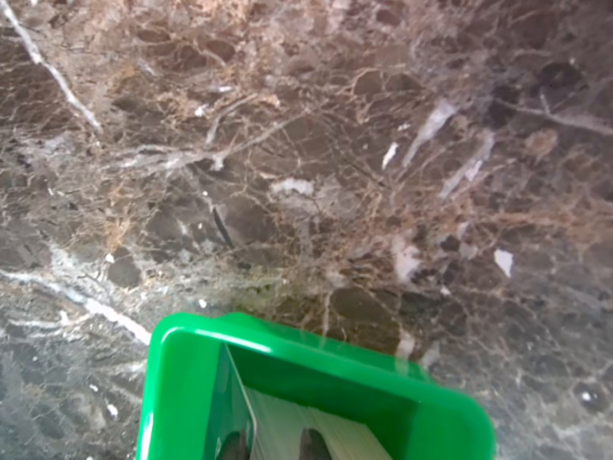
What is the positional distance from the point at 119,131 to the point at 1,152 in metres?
0.06

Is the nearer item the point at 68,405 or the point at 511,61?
the point at 511,61

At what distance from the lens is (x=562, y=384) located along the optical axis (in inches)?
4.98

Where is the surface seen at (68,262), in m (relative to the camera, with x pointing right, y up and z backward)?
(-0.107, -0.014, -0.154)

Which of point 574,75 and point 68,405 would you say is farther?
point 68,405

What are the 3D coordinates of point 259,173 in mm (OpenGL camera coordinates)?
(-18, 20, -138)

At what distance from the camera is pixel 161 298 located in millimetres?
148

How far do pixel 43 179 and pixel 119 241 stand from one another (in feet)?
0.15

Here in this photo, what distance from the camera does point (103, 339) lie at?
15.3cm

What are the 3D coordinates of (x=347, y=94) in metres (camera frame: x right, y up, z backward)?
(0.013, 0.044, -0.132)

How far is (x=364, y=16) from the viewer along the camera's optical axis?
0.13 meters

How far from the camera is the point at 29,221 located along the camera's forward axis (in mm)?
156

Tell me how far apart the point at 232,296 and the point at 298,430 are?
5.2 centimetres

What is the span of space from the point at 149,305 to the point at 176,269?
20 millimetres

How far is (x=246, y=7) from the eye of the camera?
0.14 metres

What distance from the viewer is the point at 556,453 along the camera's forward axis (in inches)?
5.03

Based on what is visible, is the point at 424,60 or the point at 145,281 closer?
the point at 424,60

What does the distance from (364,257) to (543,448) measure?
8.3cm

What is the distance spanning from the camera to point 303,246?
13.7 cm

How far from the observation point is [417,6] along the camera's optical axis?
12.6 cm

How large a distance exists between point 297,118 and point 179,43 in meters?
0.06
